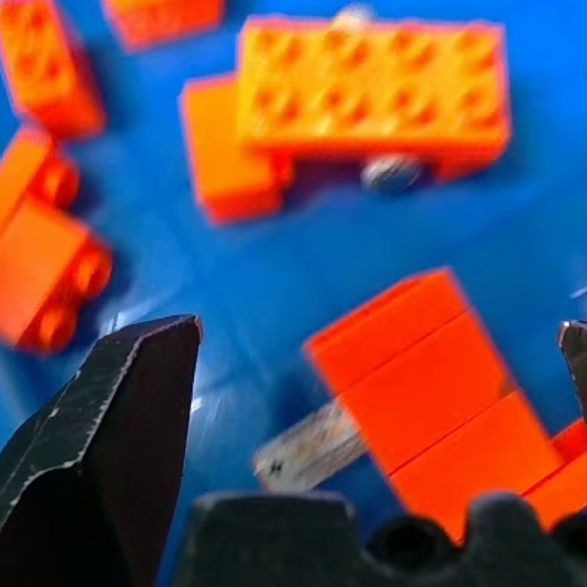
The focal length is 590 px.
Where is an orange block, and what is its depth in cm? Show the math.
Position in the image: (44, 266)
Opposite edges: (0, 336), (76, 221)
Size in pixels = √((76 − 0)² + (336 − 221)²) = 138 px
Real size ≈ 2.9 cm
Distance = focal length × real size ÷ size in pixels = 590 × 2.9 ÷ 138 = 12.4 cm
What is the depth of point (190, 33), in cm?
16.0
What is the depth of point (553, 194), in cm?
15.3
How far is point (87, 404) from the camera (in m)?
0.067
